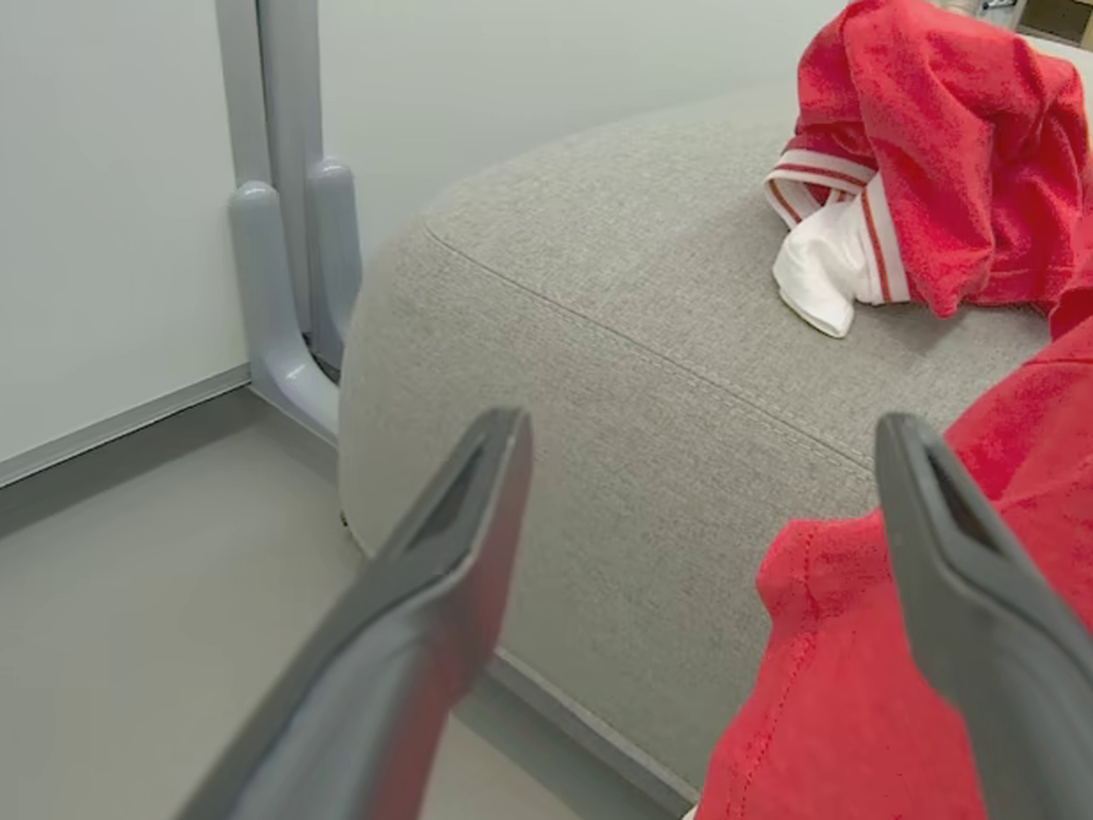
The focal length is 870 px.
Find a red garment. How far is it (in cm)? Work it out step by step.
Pixel: (938, 129)
Endpoints: (911, 299), (986, 24)
Span in the image = √((986 - 911)² + (299 - 24)²) = 285 px
Real span ≈ 11.7 cm
Depth = focal length × real span / span in the image = 870 × 11.7 / 285 = 35.7 cm
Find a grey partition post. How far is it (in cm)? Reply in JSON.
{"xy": [294, 195], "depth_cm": 69.5}
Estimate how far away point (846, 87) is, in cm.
39.5
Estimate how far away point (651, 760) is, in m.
0.459
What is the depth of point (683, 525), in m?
0.383
